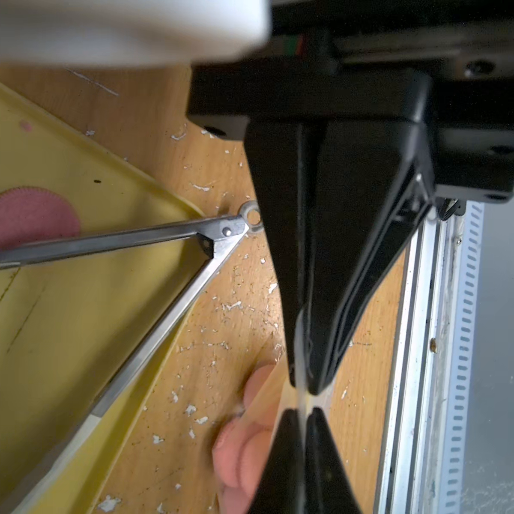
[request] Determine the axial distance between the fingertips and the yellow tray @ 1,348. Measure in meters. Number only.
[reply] 0.062
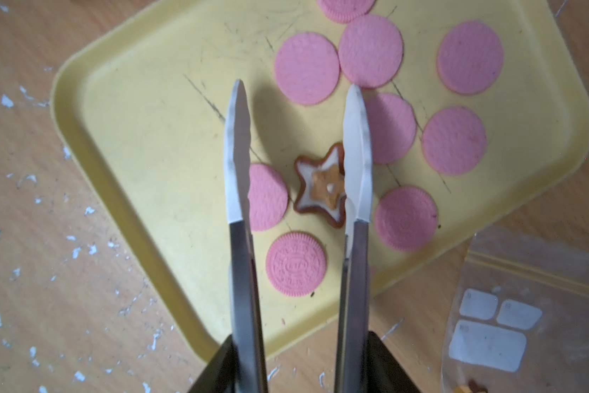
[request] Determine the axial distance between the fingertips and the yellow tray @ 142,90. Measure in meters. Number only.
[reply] 0.112
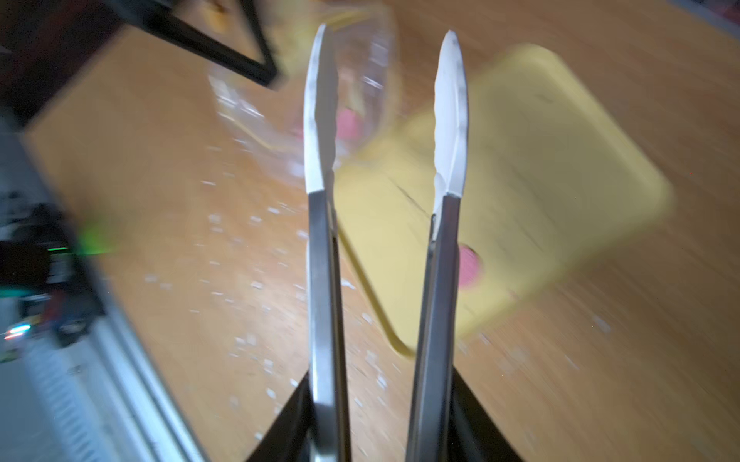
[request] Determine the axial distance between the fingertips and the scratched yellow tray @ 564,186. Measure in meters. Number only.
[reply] 0.198
